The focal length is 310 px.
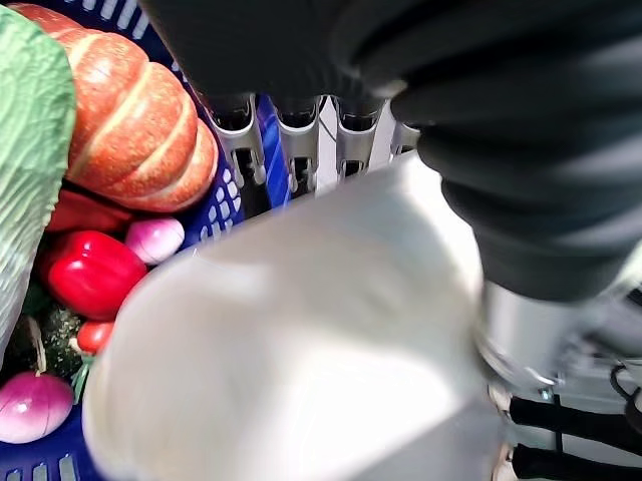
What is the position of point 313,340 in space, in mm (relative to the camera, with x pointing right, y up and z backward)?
(-5, -29, -114)

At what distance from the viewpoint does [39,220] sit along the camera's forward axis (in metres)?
0.22

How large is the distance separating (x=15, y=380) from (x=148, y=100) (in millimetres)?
268

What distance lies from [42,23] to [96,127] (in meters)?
0.09

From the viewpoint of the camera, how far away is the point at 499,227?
0.06m

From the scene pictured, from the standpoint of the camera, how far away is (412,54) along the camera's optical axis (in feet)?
0.16

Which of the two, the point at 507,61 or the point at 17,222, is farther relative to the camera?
the point at 17,222

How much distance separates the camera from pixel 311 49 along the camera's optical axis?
0.06m

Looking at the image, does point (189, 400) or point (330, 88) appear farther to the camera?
point (189, 400)

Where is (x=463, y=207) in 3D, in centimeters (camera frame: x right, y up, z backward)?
(2.7, 1.0, -6.1)

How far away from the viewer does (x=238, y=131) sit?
0.12 metres

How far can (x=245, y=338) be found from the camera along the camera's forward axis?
0.12m

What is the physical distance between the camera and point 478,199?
57mm

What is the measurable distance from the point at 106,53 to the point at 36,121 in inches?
3.68

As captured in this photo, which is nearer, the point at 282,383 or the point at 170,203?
the point at 282,383

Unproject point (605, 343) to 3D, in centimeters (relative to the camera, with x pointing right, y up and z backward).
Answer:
(15.3, -4.6, -17.4)

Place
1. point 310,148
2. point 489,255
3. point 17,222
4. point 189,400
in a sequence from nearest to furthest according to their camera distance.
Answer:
point 489,255 < point 189,400 < point 310,148 < point 17,222

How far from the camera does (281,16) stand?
2.24 inches

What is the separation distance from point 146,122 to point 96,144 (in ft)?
0.14

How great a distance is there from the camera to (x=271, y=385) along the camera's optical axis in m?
0.10

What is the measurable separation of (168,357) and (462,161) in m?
0.12

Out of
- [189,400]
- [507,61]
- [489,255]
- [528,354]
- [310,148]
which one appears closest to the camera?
[507,61]
